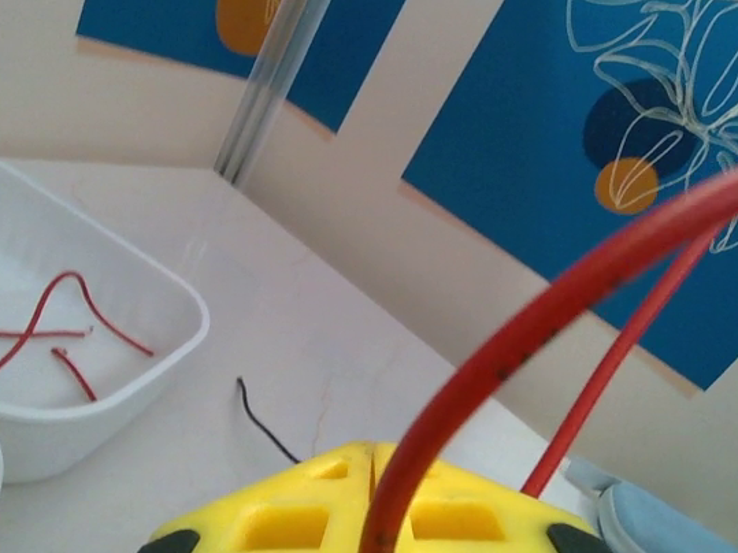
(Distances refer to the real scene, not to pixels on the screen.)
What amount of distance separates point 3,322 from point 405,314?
0.463 m

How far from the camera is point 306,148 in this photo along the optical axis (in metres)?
0.744

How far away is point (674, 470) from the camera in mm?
587

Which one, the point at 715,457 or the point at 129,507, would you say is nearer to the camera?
the point at 129,507

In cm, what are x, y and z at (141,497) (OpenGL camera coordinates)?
(-12.5, -12.1, -29.3)

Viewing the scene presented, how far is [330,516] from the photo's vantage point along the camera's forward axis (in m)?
0.069

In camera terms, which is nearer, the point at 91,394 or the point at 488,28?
the point at 91,394

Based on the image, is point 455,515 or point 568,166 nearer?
point 455,515

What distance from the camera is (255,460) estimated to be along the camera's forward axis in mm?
355

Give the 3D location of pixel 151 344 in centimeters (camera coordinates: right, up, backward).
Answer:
(-15.3, -4.8, -37.6)

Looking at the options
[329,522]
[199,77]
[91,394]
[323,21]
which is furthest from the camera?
[323,21]

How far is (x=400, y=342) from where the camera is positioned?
23.50 inches

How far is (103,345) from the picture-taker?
367 millimetres

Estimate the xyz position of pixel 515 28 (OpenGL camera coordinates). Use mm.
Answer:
(165, 280, -601)

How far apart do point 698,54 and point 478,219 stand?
10.82 inches

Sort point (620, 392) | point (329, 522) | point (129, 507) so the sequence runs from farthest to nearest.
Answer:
1. point (620, 392)
2. point (129, 507)
3. point (329, 522)

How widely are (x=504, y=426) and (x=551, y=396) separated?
11.0cm

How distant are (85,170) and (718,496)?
2.481 feet

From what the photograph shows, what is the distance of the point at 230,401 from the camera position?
388 mm

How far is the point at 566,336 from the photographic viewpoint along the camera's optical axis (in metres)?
0.620

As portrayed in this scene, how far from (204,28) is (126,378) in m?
0.444

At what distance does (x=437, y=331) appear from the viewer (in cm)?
69.0

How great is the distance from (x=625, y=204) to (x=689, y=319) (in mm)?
137
